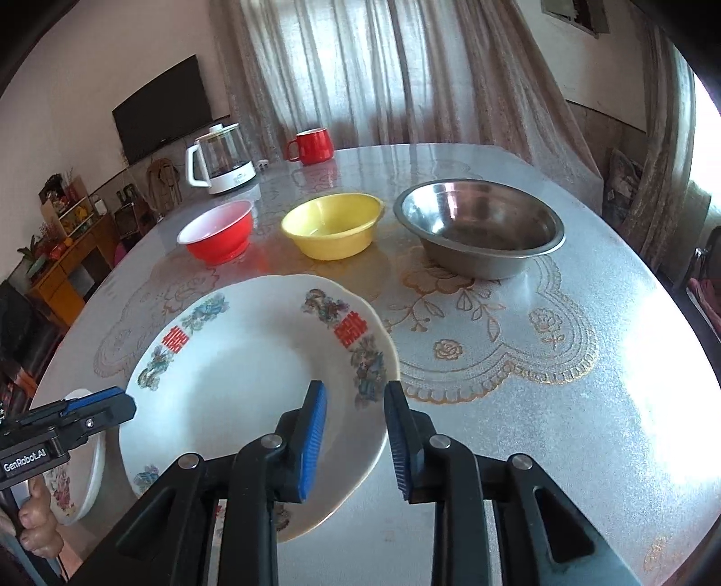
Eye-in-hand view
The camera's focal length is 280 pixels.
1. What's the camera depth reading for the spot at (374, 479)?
13.7 cm
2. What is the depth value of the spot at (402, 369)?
18.7 cm
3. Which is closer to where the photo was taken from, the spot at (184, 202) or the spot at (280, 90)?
the spot at (184, 202)
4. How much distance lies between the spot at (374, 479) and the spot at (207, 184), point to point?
69.1 cm
